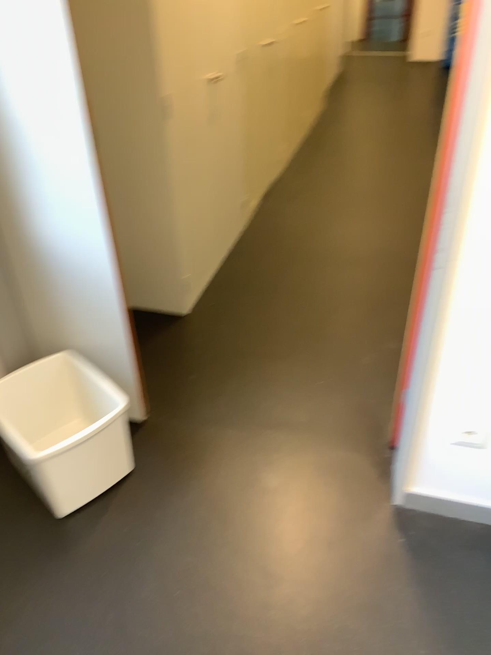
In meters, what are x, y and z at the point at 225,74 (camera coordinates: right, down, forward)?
(-0.10, -1.27, 2.80)

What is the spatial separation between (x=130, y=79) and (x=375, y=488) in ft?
5.62

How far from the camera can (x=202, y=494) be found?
5.84 ft

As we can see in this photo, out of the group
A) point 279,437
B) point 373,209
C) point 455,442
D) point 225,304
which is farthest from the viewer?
point 373,209

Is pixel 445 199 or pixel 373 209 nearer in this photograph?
pixel 445 199

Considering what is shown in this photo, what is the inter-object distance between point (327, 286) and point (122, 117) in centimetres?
129

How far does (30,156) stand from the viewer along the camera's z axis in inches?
60.0

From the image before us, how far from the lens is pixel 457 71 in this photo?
41.4 inches

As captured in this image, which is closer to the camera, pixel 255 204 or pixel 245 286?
pixel 245 286

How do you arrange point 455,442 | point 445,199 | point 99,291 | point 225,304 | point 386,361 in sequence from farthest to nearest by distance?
point 225,304, point 386,361, point 99,291, point 455,442, point 445,199

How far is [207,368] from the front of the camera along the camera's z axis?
231 cm

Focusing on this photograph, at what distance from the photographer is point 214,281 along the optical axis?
115 inches

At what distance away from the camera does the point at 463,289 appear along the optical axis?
127 cm

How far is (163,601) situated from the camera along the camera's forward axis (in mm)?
1489

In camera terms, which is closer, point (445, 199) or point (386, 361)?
point (445, 199)

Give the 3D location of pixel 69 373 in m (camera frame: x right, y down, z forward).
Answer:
(-0.63, 0.19, 1.94)

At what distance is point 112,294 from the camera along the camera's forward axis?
5.70 ft

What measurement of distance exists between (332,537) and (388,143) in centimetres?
396

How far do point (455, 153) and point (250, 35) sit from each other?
2.47m

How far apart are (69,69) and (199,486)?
1.30 meters

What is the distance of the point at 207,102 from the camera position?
102 inches

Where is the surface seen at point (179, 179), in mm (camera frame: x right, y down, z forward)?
(-288, -621, 2389)

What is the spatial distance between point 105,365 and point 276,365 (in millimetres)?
740
